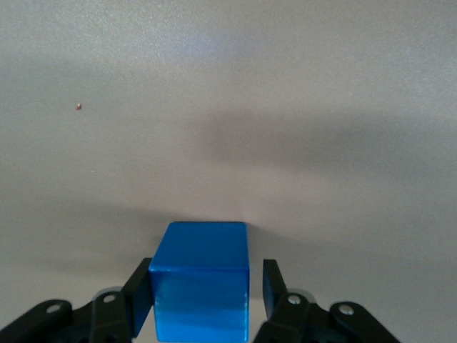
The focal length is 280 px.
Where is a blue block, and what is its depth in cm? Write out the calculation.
Pixel: (198, 267)
Opposite edges: (151, 282), (248, 282)
Size in pixels = 248 - 151 = 97 px
True size ~ 4.9 cm
Distance from the camera = focal length * true size / size in pixels = 280 * 4.9 / 97 = 14.1 cm
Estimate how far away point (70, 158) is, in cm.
17.3
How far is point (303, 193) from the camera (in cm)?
17.3
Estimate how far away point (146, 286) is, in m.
0.137
